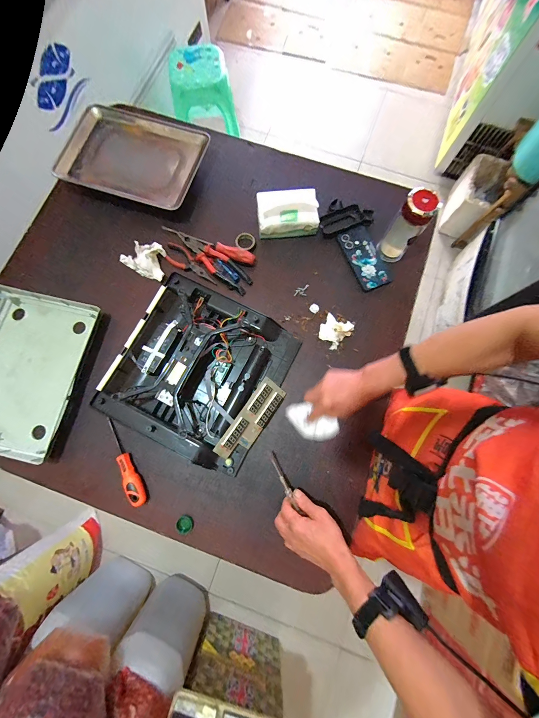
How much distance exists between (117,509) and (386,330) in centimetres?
69.2

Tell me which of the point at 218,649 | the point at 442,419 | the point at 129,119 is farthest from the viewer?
the point at 218,649

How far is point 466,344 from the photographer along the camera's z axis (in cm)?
40.3

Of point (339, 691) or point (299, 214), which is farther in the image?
point (339, 691)

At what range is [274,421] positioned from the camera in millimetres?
603

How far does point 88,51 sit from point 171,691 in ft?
8.894

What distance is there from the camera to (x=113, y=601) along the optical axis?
109.2cm

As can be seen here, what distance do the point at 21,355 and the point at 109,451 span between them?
1.033ft

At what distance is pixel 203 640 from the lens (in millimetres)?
1007

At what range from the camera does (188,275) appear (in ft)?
2.198

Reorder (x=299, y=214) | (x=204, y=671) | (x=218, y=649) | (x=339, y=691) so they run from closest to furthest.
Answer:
(x=299, y=214) < (x=204, y=671) < (x=218, y=649) < (x=339, y=691)

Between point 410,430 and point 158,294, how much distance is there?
55.7 centimetres

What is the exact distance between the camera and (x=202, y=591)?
117.9 cm

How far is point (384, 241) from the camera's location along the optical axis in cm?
68.7

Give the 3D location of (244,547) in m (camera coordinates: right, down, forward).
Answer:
(-0.049, 0.374, 0.551)

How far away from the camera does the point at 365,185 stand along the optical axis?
0.756 meters

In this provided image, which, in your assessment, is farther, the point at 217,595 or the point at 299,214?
the point at 217,595

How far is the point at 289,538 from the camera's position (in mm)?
496

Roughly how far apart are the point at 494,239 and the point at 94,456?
171.1 cm

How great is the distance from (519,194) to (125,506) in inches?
72.17

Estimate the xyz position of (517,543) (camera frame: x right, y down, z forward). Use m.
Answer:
(0.210, 0.156, 0.235)

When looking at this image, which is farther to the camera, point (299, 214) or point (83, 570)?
point (83, 570)

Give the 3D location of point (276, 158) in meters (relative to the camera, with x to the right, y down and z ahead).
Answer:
(0.018, -0.554, 0.766)
